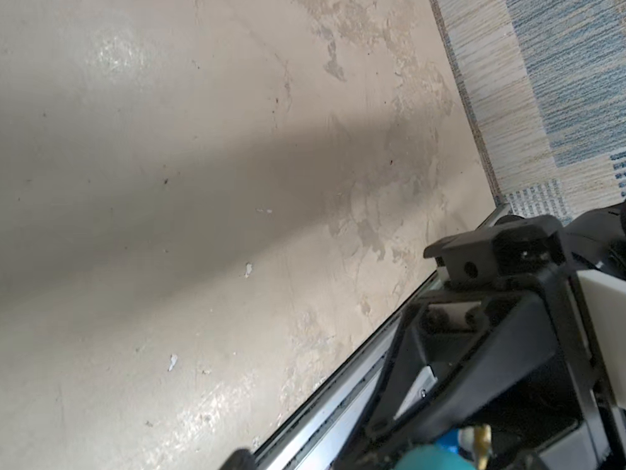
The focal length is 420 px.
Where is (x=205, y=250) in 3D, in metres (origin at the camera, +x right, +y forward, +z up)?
(-0.073, 0.322, -0.010)

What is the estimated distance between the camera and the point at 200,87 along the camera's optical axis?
0.35 metres

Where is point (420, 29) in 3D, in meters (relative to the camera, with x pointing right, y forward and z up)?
(0.166, 0.627, 0.293)

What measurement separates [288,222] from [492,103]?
52.3 cm

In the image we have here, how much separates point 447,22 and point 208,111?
22.10 inches

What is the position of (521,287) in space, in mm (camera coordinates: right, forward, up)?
(76, 143, -18)

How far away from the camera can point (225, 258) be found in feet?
1.09

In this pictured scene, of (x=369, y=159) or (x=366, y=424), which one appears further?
(x=369, y=159)

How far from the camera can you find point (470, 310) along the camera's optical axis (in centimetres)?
15.2

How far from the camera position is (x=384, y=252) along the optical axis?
18.08 inches

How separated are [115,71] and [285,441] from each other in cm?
27.3

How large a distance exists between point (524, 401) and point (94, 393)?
22.8cm

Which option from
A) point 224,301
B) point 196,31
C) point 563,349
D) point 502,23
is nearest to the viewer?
point 563,349

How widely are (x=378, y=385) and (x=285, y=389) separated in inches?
8.00

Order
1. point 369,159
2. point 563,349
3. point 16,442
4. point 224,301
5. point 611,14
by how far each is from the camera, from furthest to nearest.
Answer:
point 611,14 → point 369,159 → point 224,301 → point 16,442 → point 563,349

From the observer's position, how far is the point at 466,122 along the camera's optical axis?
684 millimetres

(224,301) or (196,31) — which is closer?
(224,301)

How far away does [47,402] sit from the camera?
0.815ft

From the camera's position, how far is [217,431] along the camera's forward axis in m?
0.30

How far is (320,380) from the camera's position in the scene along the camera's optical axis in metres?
0.37

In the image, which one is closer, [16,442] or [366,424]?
[366,424]

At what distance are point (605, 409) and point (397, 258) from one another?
1.088ft

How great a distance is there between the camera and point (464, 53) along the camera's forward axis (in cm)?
72.1
